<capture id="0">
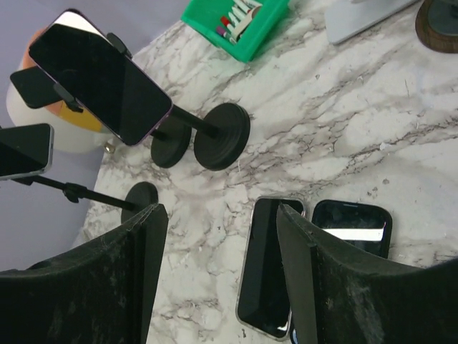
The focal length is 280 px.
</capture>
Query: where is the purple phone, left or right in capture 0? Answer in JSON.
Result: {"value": "left"}
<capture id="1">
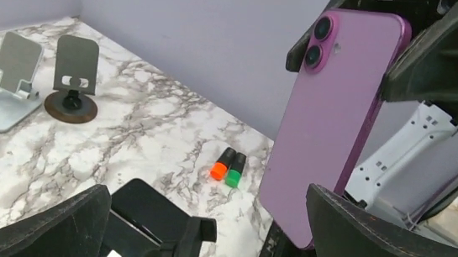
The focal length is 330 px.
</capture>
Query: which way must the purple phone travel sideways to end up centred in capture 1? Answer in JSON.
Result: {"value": "left"}
